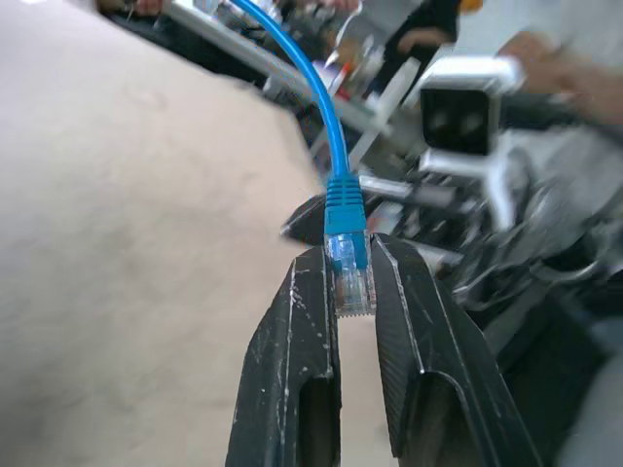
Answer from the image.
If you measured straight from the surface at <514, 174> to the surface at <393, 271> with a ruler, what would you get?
I'd say 180 mm.
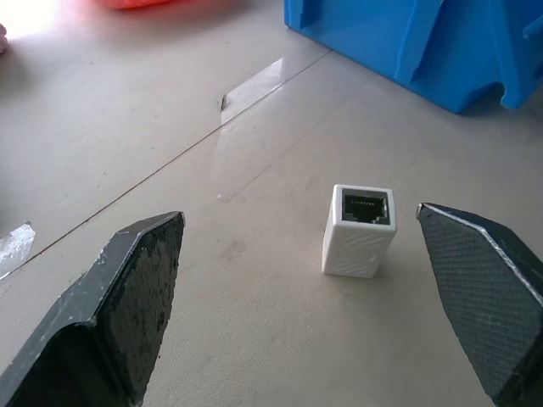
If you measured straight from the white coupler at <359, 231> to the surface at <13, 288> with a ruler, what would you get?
I'd say 143 mm.
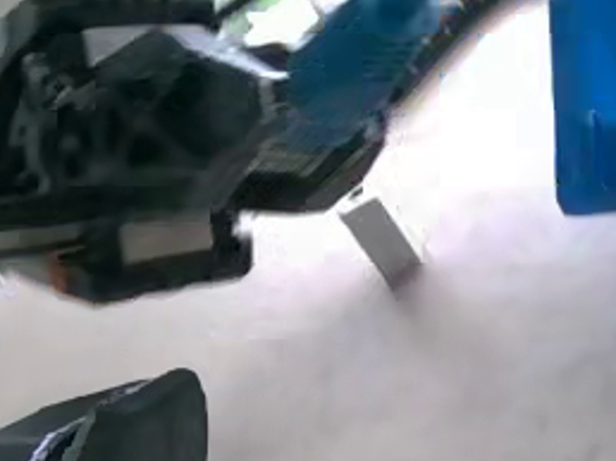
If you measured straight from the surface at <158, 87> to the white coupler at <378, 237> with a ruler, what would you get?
I'd say 192 mm.
